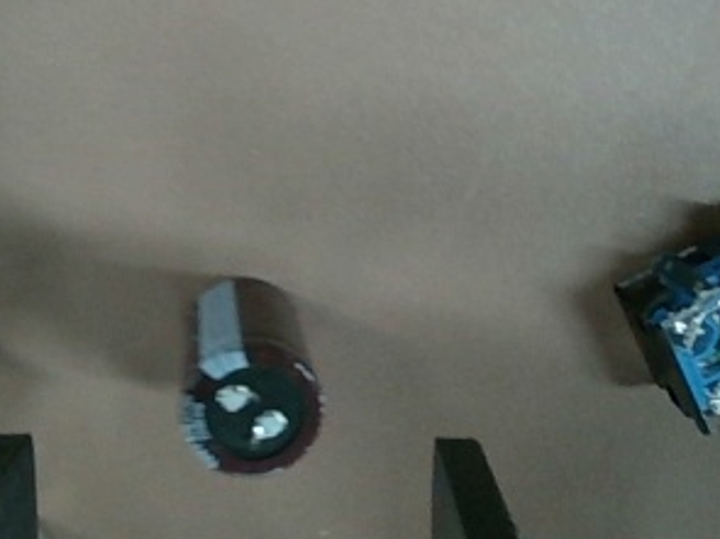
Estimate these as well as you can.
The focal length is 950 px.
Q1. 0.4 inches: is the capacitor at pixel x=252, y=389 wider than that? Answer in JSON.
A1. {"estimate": true}

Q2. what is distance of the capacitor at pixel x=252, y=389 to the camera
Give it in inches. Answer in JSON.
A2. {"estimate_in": 7.6}

